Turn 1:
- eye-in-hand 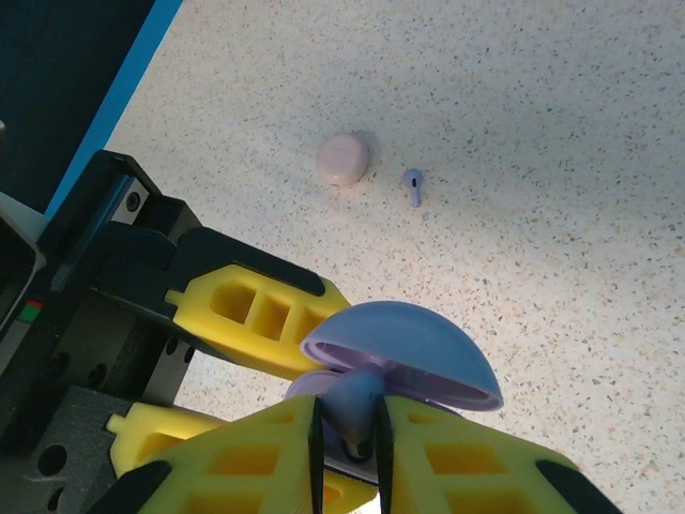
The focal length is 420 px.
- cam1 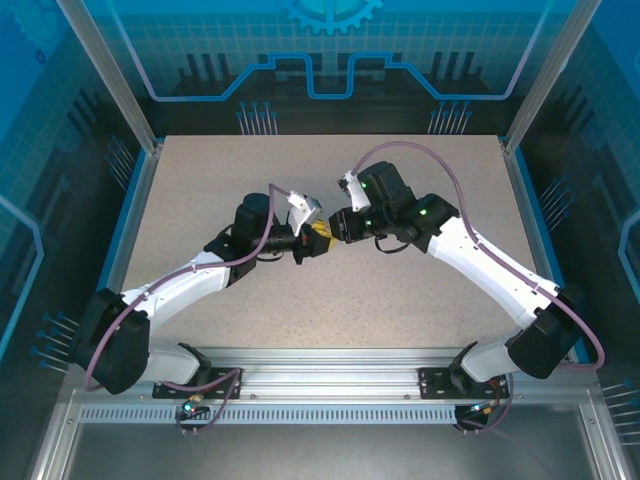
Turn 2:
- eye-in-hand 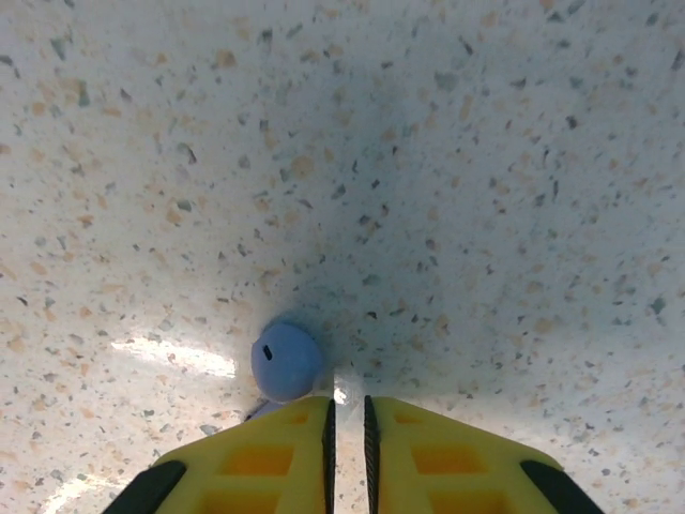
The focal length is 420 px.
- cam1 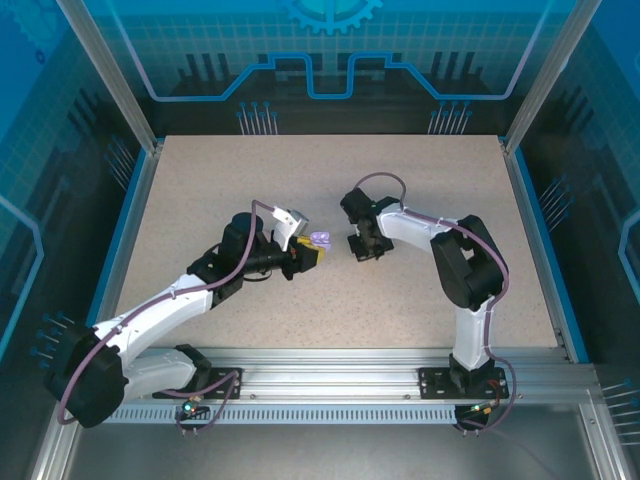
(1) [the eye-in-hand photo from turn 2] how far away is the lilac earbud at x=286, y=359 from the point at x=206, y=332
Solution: 2.0cm
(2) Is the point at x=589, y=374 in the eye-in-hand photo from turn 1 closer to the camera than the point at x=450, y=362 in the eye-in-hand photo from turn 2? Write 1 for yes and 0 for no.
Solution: 0
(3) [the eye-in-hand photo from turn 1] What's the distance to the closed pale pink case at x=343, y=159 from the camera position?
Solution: 37.3cm
